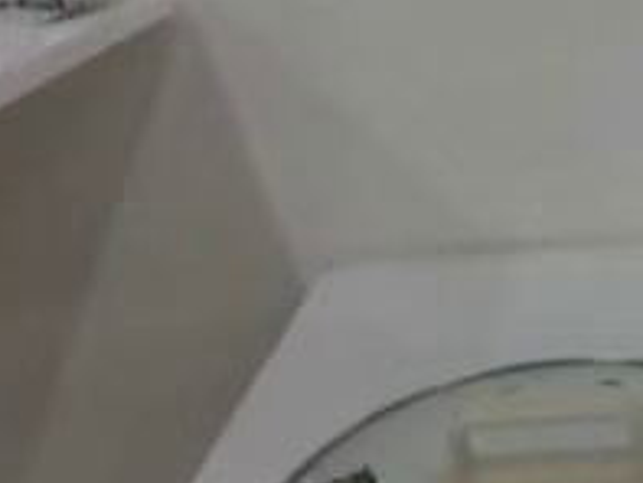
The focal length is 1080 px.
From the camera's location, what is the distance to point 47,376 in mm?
931

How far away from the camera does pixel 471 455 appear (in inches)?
18.41

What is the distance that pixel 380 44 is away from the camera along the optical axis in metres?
0.73

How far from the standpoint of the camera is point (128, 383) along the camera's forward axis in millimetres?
910

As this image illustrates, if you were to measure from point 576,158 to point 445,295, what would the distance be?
13.2 cm

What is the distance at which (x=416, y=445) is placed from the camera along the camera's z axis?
1.812ft

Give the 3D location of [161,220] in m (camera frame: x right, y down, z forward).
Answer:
(-0.113, -0.016, 0.840)

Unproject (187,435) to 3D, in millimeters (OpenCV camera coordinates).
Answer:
(-103, 158, 916)

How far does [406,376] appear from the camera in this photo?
0.62 meters

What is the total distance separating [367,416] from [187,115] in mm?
299

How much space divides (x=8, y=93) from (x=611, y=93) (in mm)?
366

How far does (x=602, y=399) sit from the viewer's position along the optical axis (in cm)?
45.1

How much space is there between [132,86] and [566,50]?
30.9 centimetres

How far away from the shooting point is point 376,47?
0.73 meters

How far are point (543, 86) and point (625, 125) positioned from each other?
0.06 m

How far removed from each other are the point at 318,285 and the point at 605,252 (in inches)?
7.86

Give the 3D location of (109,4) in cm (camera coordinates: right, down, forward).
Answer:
(-13.1, -15.3, 73.2)

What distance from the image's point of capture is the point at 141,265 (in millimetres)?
861
